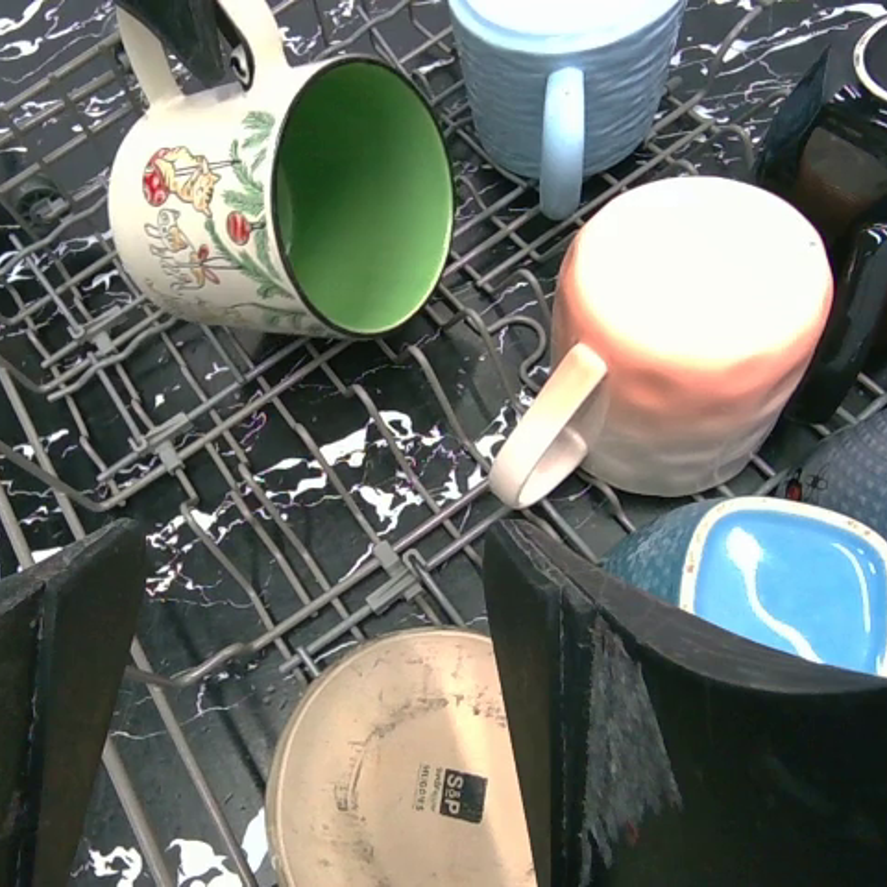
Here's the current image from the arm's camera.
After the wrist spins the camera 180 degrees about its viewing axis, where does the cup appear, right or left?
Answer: Right.
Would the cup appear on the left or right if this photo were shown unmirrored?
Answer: Left.
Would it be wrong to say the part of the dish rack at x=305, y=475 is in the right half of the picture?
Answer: Yes.
